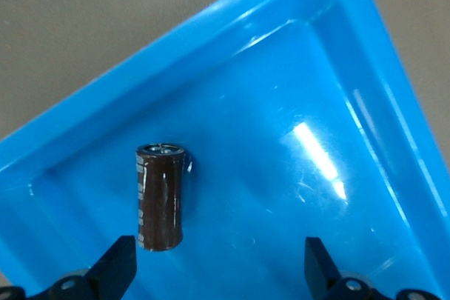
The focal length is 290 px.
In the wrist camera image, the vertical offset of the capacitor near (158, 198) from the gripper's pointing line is 1.2 inches up.
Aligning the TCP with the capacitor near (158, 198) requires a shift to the left.
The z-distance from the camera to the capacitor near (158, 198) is 6.5 inches.
